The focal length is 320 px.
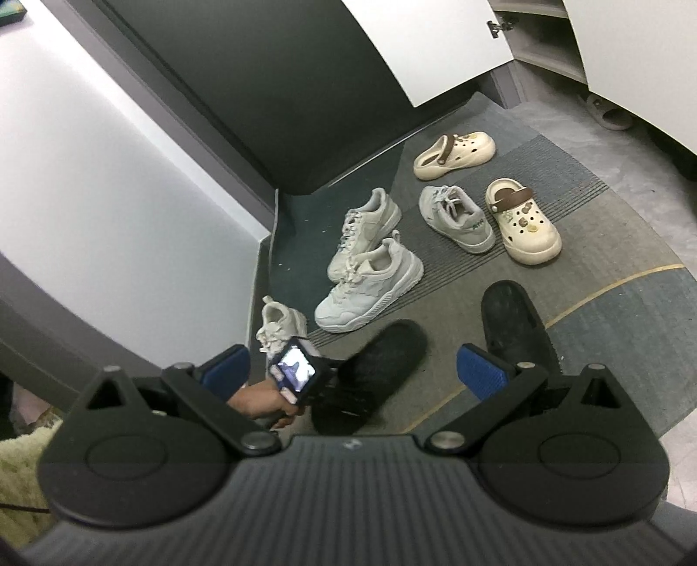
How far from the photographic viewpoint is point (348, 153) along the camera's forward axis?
119.1 cm

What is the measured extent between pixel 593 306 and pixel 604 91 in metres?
0.47

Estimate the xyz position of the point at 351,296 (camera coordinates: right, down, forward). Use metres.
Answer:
(-0.008, 0.055, 0.733)

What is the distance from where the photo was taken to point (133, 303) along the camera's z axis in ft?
1.95

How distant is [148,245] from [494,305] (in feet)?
2.65

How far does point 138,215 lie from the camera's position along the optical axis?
709 mm

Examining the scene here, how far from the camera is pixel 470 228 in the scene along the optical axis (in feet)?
2.08

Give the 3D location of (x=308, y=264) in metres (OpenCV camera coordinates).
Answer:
(-0.149, -0.027, 1.033)

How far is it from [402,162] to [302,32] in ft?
1.89

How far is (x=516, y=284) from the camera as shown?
22.15 inches

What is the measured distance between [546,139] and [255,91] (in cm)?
95.6

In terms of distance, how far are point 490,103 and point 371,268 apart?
2.598 ft

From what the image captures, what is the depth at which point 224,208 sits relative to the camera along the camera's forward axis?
1076 millimetres

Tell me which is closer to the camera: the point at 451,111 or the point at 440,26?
the point at 440,26

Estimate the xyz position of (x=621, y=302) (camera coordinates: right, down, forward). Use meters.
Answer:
(0.477, 0.054, 0.435)

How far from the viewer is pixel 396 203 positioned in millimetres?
959

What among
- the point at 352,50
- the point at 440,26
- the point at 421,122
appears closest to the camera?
the point at 440,26

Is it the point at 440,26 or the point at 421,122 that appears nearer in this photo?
the point at 440,26

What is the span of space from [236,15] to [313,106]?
1.476 ft

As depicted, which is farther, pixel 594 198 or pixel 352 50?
pixel 352 50

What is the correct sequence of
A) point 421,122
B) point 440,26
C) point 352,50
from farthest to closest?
point 421,122 → point 352,50 → point 440,26

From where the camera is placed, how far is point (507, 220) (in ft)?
2.00

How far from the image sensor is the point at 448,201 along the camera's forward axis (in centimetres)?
68.3
